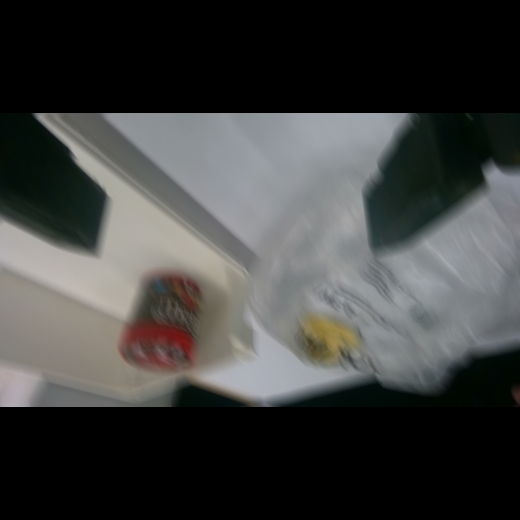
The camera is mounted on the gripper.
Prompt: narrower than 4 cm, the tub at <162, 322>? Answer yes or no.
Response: no

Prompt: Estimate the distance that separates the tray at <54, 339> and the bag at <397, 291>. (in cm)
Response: about 36 cm

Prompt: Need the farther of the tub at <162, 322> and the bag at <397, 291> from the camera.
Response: the bag

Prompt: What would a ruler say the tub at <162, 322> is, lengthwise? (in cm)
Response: about 9 cm

